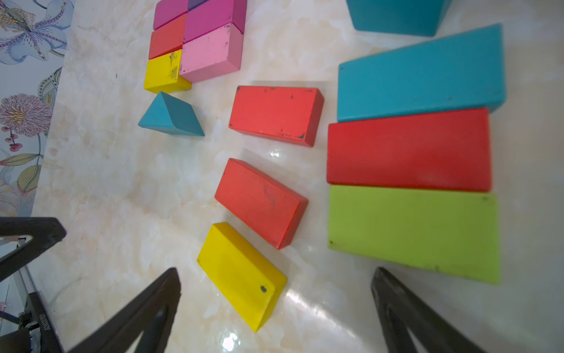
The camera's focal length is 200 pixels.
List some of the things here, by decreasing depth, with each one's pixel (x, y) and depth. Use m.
red wooden block: [168, 38]; 0.196 m
yellow wooden block: [162, 74]; 0.195 m
pink wooden block: [211, 15]; 0.165 m
pink wooden block: [217, 52]; 0.156 m
teal rectangular block: [167, 113]; 0.155 m
red wooden block: [290, 115]; 0.117 m
red wooden block: [273, 211]; 0.115 m
yellow wooden block: [253, 286]; 0.115 m
teal rectangular block: [420, 17]; 0.090 m
teal rectangular block: [465, 70]; 0.079 m
red wooden block: [449, 150]; 0.079 m
green wooden block: [456, 233]; 0.075 m

